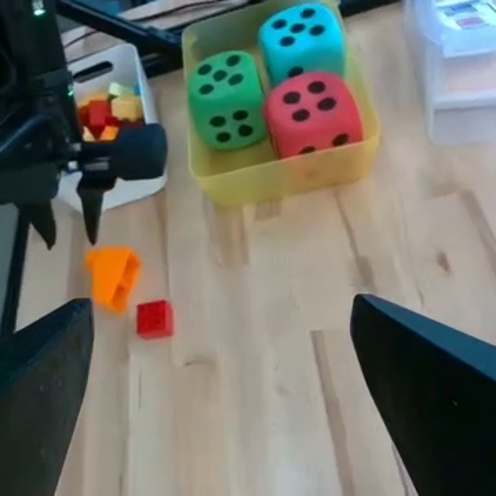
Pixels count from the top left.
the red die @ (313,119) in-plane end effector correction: Right by 10.3 centimetres and up by 2.0 centimetres
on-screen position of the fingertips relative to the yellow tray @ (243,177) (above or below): Below
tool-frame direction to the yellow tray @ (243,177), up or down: Down
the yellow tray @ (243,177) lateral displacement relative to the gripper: Right by 4.2 centimetres
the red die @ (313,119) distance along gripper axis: 33.7 centimetres
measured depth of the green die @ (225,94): 47.3 centimetres
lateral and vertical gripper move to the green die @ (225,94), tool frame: Right by 2.5 centimetres and up by 3.9 centimetres
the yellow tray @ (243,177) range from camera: 45.7 centimetres
